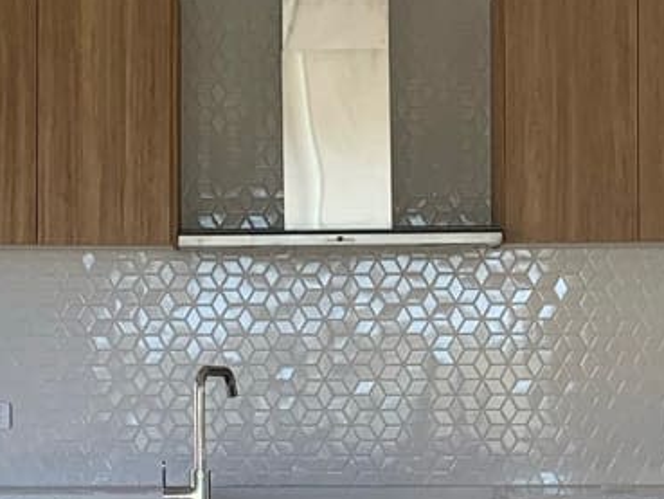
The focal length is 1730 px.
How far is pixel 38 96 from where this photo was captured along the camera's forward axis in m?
5.80

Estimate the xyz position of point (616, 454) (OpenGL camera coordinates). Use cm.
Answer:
(99, -71, -594)

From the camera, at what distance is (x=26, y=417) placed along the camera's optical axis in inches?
237

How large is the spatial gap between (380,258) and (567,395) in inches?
31.9

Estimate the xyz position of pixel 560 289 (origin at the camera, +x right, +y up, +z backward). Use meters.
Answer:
(0.80, -0.14, -6.00)

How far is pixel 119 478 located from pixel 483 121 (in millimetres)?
1771

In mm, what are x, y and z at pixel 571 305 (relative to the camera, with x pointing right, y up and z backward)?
(834, -194, -5992)

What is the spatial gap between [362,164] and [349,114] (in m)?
0.18

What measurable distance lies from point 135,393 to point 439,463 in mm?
1085

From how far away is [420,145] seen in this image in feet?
19.9

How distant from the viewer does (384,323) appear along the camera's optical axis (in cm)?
605

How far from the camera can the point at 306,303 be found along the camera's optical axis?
6.07m

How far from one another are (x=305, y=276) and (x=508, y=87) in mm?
989

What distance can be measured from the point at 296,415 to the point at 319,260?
0.55m

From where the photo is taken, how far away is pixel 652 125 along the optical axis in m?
5.72

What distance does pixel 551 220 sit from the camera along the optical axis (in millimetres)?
5712

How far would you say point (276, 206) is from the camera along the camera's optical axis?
606cm

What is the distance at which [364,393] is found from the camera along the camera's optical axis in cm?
603
